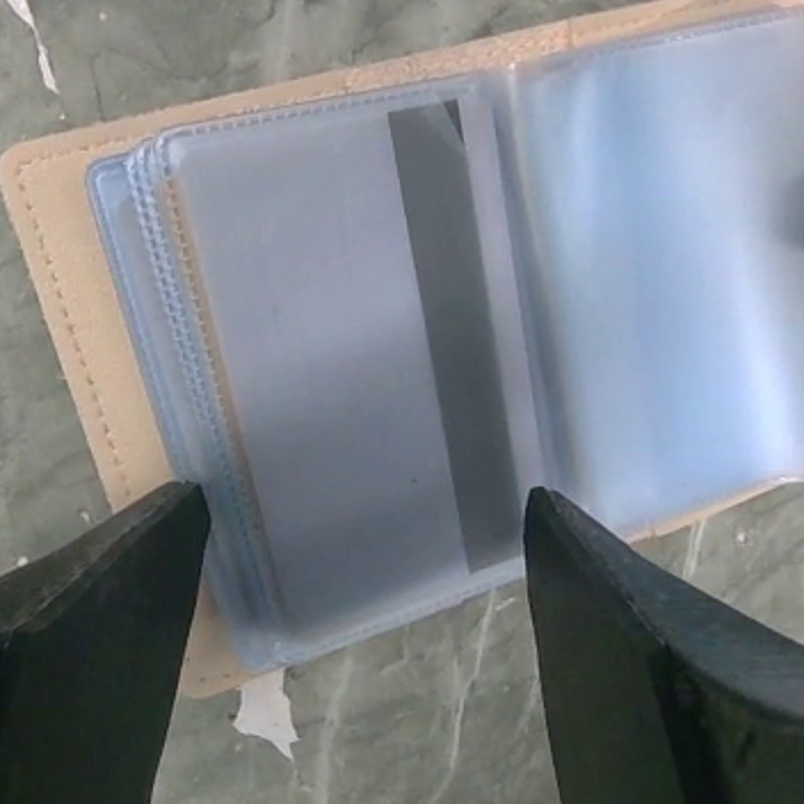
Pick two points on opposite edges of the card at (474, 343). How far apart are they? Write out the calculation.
Physical size ≈ 8.4 cm
Opposite edges: (436, 105), (509, 552)
Apparent size = sqrt((509 - 436)^2 + (552 - 105)^2) = 453 px
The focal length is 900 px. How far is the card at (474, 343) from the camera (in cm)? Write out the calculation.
Depth = focal length * physical size / apparent size = 900 * 8.4 / 453 = 16.7 cm
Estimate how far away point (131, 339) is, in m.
0.153
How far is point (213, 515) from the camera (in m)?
0.159
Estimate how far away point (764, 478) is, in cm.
19.2
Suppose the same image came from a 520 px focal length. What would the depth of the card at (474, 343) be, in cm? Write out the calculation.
Depth = focal length * physical size / apparent size = 520 * 8.4 / 453 = 9.6 cm
